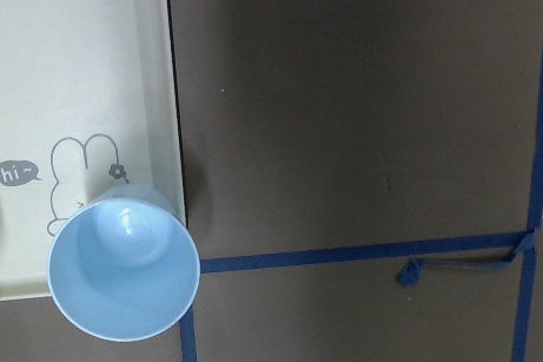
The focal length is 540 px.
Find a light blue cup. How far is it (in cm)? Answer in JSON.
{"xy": [126, 264], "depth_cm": 33.7}
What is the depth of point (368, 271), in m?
0.364
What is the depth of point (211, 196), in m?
0.345
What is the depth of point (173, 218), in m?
0.282
